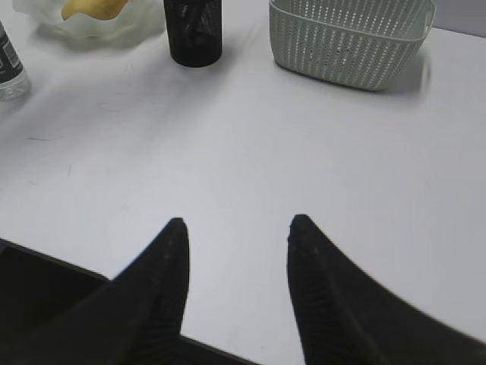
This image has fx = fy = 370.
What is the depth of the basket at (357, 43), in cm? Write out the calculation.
Physical size ≈ 18.4 cm
Opposite edges: (271, 45), (421, 45)
Size in the image = 421 - 271 = 150 px
Depth = focal length * physical size / size in the image = 370 * 18.4 / 150 = 45.4 cm
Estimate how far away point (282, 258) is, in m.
0.356
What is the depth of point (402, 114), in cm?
48.3
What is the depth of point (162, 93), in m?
0.487
